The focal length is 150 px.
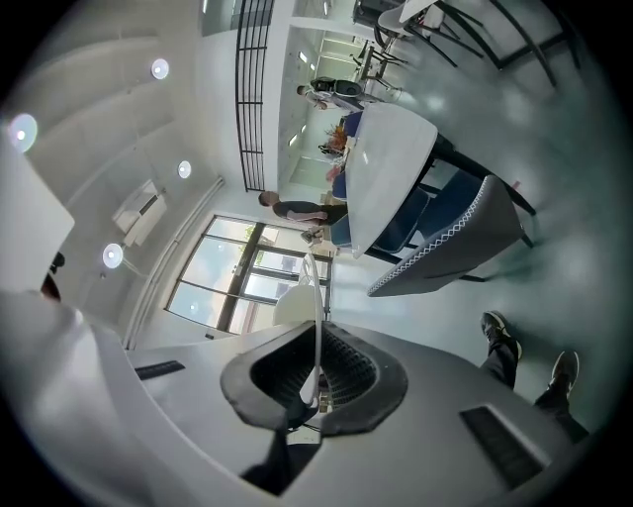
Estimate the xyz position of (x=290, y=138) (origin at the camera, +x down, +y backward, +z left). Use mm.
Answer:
(-3811, -4440, 946)

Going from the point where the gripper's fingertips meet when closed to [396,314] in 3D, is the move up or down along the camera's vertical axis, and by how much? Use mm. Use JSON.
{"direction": "down", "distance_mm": 544}

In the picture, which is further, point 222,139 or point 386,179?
point 222,139

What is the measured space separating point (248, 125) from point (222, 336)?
17.914 ft

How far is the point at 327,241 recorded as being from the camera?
12.573ft

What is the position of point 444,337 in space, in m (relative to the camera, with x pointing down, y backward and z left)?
(0.535, -0.667, -0.767)

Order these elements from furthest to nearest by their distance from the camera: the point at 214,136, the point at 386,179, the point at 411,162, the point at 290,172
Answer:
the point at 290,172 → the point at 214,136 → the point at 386,179 → the point at 411,162

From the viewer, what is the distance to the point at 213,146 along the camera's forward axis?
3.712 meters

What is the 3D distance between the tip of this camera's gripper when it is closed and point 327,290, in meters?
3.937

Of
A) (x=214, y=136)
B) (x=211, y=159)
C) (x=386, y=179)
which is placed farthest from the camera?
(x=211, y=159)

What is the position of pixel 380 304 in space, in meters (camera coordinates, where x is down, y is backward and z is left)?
(0.610, -1.517, -0.684)

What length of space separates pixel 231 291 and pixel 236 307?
424mm

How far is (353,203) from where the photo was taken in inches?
34.28

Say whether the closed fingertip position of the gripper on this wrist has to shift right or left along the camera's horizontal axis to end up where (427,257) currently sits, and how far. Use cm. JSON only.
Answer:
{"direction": "right", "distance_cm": 16.3}

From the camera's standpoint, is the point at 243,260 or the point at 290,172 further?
the point at 290,172

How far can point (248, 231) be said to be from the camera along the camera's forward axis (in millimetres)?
4527

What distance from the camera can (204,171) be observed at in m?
4.325

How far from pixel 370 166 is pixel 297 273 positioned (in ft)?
11.947

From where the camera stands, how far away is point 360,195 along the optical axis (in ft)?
2.508

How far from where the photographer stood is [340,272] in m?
3.271

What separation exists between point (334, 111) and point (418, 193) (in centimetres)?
640.7

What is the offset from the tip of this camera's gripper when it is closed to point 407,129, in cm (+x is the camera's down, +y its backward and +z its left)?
(-42.5, -24.4, -28.8)

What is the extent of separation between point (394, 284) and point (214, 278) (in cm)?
444.7

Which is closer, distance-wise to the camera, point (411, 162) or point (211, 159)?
point (411, 162)

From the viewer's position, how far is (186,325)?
259.9 cm

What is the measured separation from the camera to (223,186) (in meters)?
4.952

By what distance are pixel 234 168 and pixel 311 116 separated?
3.665 m
